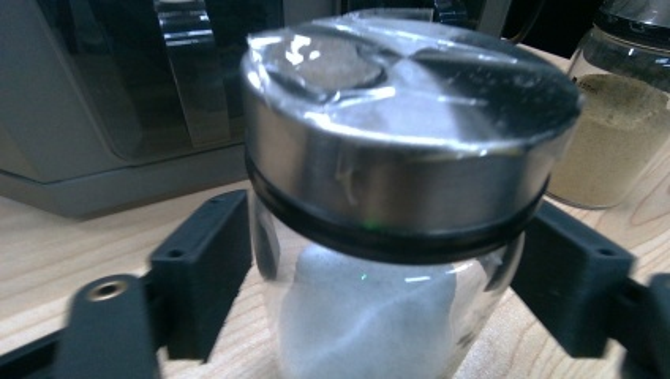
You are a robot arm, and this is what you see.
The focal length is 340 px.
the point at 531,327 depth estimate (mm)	137
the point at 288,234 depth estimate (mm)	67
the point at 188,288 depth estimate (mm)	67
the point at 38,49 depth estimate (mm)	128
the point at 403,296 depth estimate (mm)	65
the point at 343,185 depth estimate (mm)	55
